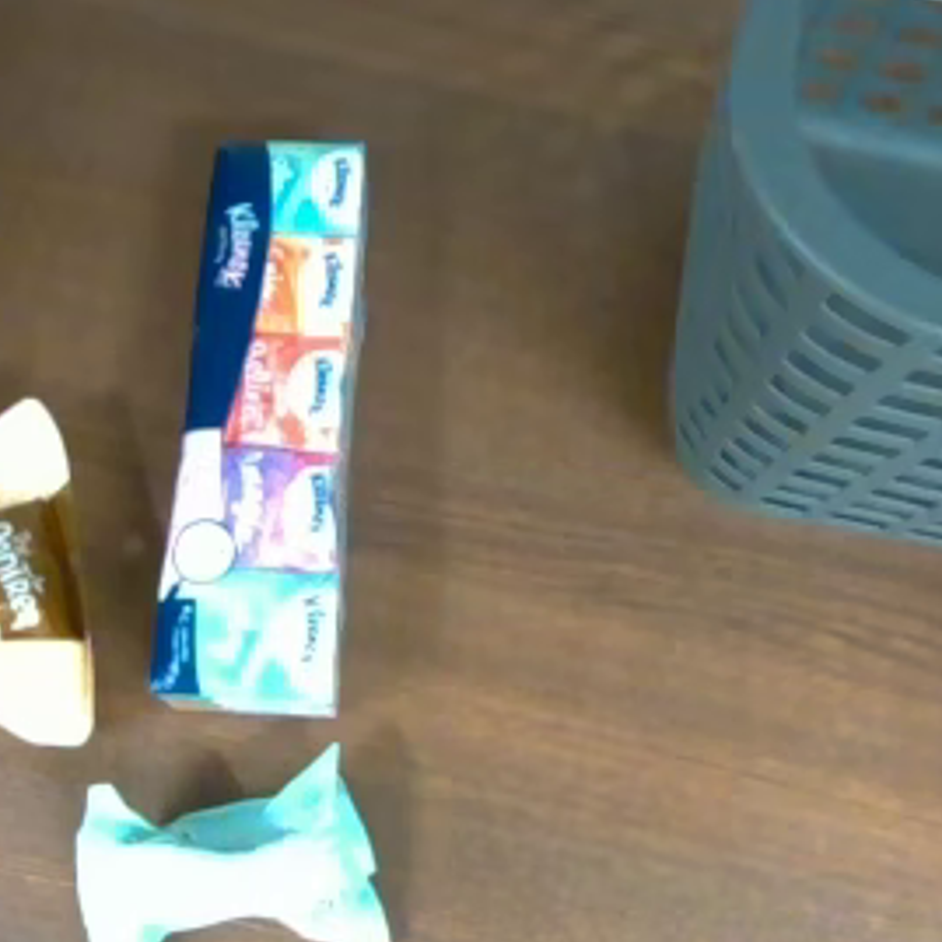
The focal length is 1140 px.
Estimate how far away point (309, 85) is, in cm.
63.4
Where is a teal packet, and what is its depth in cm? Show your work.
Pixel: (260, 859)
Opposite edges: (78, 896), (368, 850)
Apparent size = √((368 - 78)² + (896 - 850)²) = 294 px
Physical size ≈ 11.4 cm
Distance from the camera = focal length × physical size / apparent size = 1140 × 11.4 / 294 = 44.2 cm
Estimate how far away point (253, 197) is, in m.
0.540
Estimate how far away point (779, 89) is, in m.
0.304
